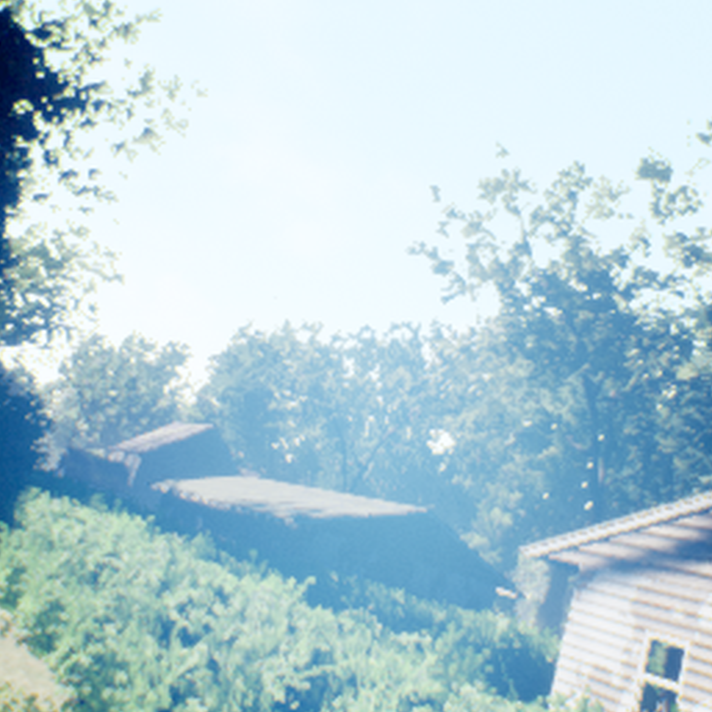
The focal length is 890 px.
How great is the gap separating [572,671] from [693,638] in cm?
300

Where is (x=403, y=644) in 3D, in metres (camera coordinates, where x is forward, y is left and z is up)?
(9.53, -0.51, -3.02)

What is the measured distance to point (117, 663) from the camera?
11.4 metres

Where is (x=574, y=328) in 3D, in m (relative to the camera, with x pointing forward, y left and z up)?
(43.98, -11.00, 1.44)

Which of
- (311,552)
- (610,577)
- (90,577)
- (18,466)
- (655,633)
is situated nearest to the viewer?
(90,577)

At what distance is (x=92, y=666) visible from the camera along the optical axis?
12567 mm

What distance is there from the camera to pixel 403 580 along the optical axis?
129 feet

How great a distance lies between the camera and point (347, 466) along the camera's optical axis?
73350 millimetres

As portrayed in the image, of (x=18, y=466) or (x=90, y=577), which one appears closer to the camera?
(x=90, y=577)

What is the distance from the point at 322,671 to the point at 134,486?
7302cm

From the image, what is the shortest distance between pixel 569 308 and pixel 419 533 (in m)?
12.3

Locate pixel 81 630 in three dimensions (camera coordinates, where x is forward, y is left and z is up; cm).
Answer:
(1319, 394, -394)

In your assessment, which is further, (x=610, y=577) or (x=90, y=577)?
(x=610, y=577)

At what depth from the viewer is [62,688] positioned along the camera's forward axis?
41.1 feet

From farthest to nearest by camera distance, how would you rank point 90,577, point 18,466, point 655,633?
point 18,466
point 655,633
point 90,577

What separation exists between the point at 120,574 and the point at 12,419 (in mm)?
21901

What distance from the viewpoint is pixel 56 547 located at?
17031 mm

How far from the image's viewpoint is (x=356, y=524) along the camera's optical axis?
38191mm

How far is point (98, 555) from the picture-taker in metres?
14.5

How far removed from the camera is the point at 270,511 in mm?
38990

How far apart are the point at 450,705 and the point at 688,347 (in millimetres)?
36461

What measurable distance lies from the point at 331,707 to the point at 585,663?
11711mm
